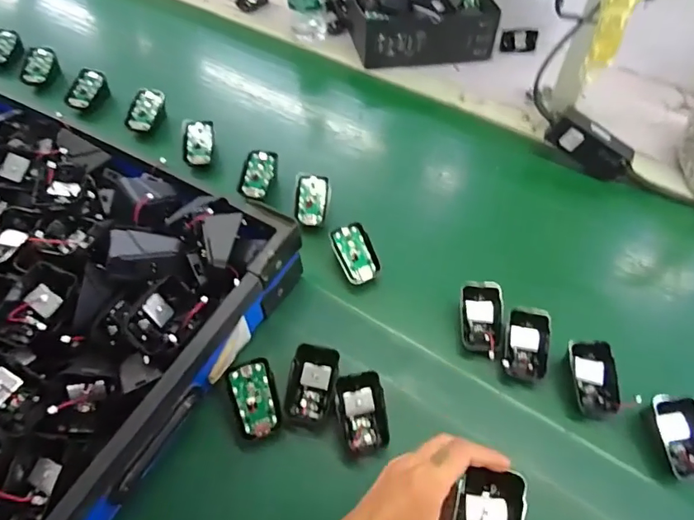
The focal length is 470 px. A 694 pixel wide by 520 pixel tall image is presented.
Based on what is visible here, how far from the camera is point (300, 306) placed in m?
0.566

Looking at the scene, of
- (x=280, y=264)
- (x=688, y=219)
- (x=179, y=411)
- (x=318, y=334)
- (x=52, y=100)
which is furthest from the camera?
(x=52, y=100)

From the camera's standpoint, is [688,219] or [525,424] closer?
[525,424]

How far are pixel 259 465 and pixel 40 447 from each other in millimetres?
195

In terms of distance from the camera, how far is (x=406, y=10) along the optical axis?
78.4cm

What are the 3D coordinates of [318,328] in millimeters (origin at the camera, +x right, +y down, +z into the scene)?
(-31, 78, 551)

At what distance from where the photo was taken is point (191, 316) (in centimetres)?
45.4

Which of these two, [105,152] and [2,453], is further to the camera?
[105,152]

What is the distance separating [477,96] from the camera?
2.481 feet

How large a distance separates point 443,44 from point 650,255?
0.516 m

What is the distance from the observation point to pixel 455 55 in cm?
80.9

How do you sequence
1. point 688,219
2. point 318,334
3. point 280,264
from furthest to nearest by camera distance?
point 688,219 → point 318,334 → point 280,264

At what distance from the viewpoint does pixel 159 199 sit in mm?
511

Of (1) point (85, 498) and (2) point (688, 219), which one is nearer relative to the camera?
(1) point (85, 498)

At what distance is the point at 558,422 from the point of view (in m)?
0.470

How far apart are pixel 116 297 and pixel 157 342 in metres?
0.059

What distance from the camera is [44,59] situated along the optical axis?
775 millimetres

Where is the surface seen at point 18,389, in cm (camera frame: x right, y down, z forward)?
(-26.9, 10.5, 41.1)

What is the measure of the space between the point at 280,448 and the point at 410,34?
64.9 centimetres

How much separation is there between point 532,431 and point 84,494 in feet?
1.261

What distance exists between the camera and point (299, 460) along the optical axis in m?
0.505

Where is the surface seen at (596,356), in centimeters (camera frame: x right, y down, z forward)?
(24.8, 9.5, 46.0)

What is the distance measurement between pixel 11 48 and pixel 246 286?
720 millimetres
